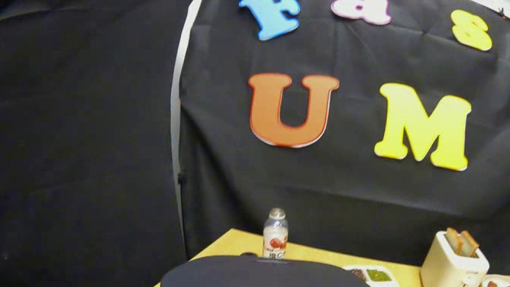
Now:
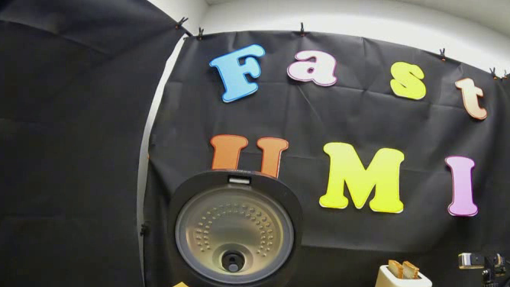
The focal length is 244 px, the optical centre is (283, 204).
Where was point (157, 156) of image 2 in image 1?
[189, 100]
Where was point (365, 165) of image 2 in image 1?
[428, 112]
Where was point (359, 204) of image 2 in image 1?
[419, 156]
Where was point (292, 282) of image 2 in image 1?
[341, 239]
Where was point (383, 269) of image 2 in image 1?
[440, 236]
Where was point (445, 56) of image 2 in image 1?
[505, 15]
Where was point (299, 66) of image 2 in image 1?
[345, 2]
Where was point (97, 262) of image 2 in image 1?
[132, 221]
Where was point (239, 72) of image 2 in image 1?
[275, 10]
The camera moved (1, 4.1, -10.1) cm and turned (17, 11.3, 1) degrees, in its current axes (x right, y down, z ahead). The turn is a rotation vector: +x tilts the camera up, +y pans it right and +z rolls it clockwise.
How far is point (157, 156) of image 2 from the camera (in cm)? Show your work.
Match in image 1: (189, 100)
Lens distortion: too large to triangulate
Depth ≈ 90.3 cm
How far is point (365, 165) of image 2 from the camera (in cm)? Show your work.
Match in image 1: (428, 112)
Lens distortion: too large to triangulate
Depth ≈ 88.6 cm
